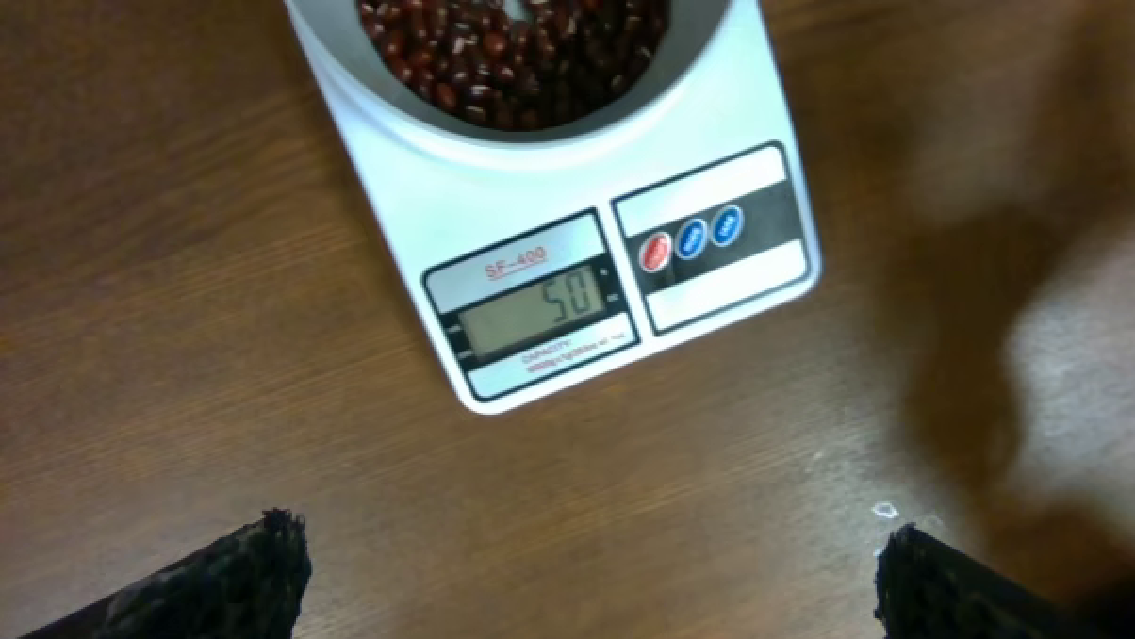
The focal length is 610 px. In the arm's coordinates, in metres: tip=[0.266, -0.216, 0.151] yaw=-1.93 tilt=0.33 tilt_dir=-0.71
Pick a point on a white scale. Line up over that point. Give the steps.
White scale: at (606, 234)
Where the gripper would land: (559, 374)
Gap right in the image: about 0.017 m
Gap up in the image: about 0.053 m
Image right, in the arm's axes = (cos(yaw), sin(yaw)) = (cos(-1.93), sin(-1.93)) = (-0.352, -0.936)
Image up, in the arm's axes = (-sin(yaw), cos(yaw)) = (0.936, -0.352)
Move = gap right * image right + gap up * image up = 0.017 * (-0.352, -0.936) + 0.053 * (0.936, -0.352) = (0.044, -0.035) m
Target = tip + move = (0.266, -0.216) + (0.044, -0.035) = (0.310, -0.251) m
Distance to move = sqrt(0.044^2 + (-0.035)^2) = 0.056 m
Lined up to begin with (within 0.02 m)? 0.056 >= 0.02, so no
